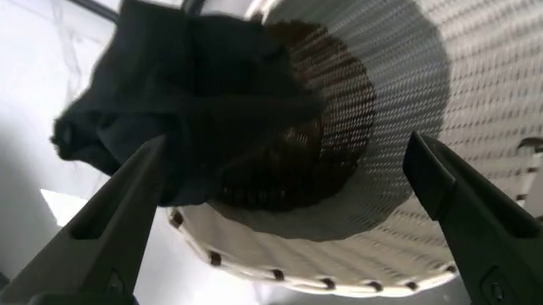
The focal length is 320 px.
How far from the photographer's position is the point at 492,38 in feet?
1.520

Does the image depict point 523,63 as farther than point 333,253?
Yes

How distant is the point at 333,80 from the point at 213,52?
511 millimetres

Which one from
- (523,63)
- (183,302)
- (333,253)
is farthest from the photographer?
(183,302)

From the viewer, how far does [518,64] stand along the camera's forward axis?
43.5 cm

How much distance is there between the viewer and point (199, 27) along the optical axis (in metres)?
0.193

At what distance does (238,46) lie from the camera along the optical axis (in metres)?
0.194

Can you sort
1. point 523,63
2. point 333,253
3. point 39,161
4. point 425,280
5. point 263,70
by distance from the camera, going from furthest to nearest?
point 39,161, point 523,63, point 333,253, point 425,280, point 263,70

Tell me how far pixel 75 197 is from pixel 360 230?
477mm

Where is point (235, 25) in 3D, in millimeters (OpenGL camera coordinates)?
(-23, 80, -197)

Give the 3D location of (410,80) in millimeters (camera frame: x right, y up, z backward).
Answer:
(252, 131, -572)

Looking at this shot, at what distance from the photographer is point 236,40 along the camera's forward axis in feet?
0.638

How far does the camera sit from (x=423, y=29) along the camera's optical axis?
508mm

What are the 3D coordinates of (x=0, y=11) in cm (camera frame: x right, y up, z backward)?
(-43.2, 22.6, -48.3)

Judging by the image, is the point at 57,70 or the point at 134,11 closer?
the point at 134,11

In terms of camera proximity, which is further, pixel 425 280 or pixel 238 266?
pixel 425 280

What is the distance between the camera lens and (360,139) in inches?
24.94

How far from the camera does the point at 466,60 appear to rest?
1.634 feet

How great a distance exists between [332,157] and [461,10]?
0.331 m

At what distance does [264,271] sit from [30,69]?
1.751 feet

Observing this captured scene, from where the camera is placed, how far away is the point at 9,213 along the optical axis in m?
0.500

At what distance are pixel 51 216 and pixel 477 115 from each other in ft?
2.274

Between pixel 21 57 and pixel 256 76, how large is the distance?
512mm
